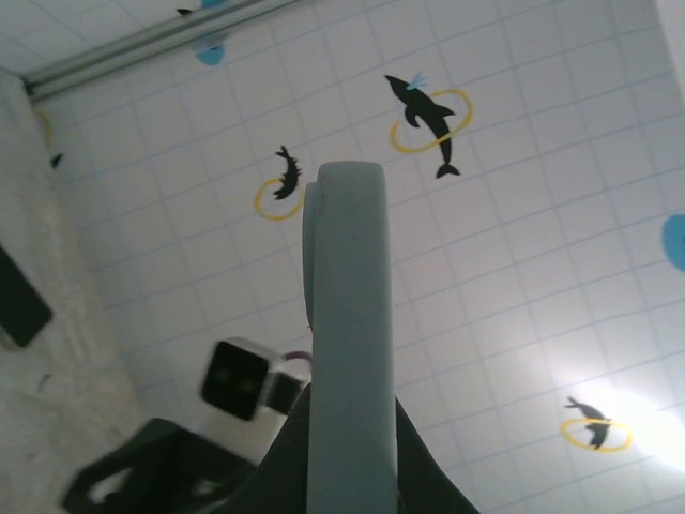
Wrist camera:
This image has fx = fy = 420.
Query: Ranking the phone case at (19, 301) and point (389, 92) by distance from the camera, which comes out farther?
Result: Point (389, 92)
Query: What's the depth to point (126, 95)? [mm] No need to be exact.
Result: 667 mm
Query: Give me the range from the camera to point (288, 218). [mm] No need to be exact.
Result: 671 mm
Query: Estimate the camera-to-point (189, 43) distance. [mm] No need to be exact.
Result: 647 mm
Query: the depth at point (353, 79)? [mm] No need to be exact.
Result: 655 mm
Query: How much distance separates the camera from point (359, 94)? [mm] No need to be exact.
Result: 657 mm
